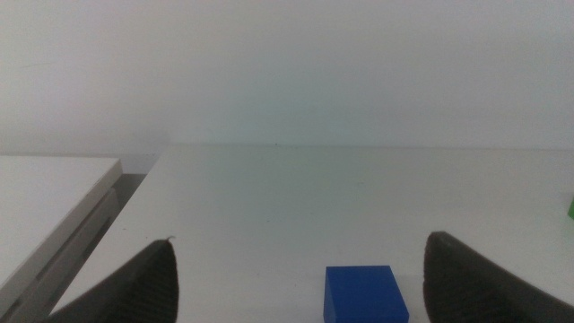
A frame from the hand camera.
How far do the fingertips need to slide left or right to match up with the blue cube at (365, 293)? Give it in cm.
Right: 5.2 centimetres

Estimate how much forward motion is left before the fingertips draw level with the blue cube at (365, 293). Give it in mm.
137 millimetres

